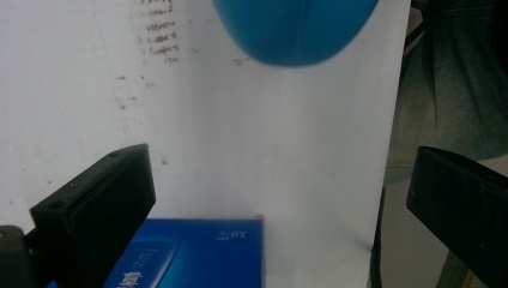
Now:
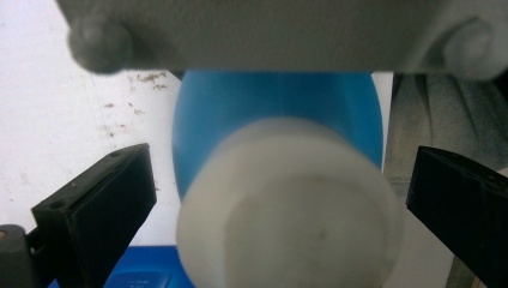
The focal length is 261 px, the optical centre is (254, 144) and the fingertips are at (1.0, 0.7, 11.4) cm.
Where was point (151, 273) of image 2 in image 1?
[161, 242]
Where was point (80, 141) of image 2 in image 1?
[92, 113]
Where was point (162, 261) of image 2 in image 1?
[171, 232]
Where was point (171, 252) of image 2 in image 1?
[179, 225]
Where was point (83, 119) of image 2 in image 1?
[95, 91]
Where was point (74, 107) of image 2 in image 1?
[87, 79]
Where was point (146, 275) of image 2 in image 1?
[156, 244]
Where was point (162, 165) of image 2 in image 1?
[171, 138]
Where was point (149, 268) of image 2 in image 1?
[158, 238]
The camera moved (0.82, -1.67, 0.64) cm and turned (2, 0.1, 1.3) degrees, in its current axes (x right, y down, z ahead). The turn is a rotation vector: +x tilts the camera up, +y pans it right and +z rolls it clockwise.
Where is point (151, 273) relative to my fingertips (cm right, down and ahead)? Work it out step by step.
Match in image 1: (161, 242)
Lens distortion: small
With the camera's turn undone = (161, 242) rotated by (-2, -0.1, -1.3) degrees = (162, 255)
Parallax in y = 255 − 273 = -18 px
Pixels from centre = 255 − 144 = 111 px
Depth = (focal length × move down − pixels from centre × move ahead) ÷ parallax = (261 × (-1.67) − 111 × 0.64) ÷ (-18) = (-435.87 − 71.04) ÷ (-18) = -506.91 ÷ (-18) = 28.2 cm
Right of the camera = (x − centre x) × depth ÷ focal length = (151 − 254) × 28.2 ÷ 261 = -11.1 cm
Down from the camera = (y − centre y) × depth ÷ focal length = (273 − 144) × 28.2 ÷ 261 = 13.9 cm
From the fingertips = (right, down, depth) − fingertips = (-11.1, 13.9, 28.2) − (1.0, 0.7, 11.4) = (-12.1, 13.2, 16.8) cm
If I closed now, would that point be between the fingertips? no
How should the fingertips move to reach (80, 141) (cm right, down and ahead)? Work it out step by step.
Match in image 1: (92, 113)
Lens distortion: small
With the camera's turn undone = (92, 113) rotated by (-2, -0.1, -1.3) degrees = (91, 126)
Parallax in y = 126 − 141 = -15 px
Pixels from centre = 126 − 144 = -18 px
Depth = (focal length × move down − pixels from centre × move ahead) ÷ parallax = (261 × (-1.67) − (-18) × 0.64) ÷ (-15) = (-435.87 − (-11.52)) ÷ (-15) = -424.35 ÷ (-15) = 28.3 cm
Right of the camera = (x − centre x) × depth ÷ focal length = (80 − 254) × 28.3 ÷ 261 = -18.9 cm
Down from the camera = (y − centre y) × depth ÷ focal length = (141 − 144) × 28.3 ÷ 261 = -0.3 cm
From the fingertips = (right, down, depth) − fingertips = (-18.9, -0.3, 28.3) − (1.0, 0.7, 11.4) = (-19.9, -1.0, 16.9) cm
If I closed now, would that point be between the fingertips? no
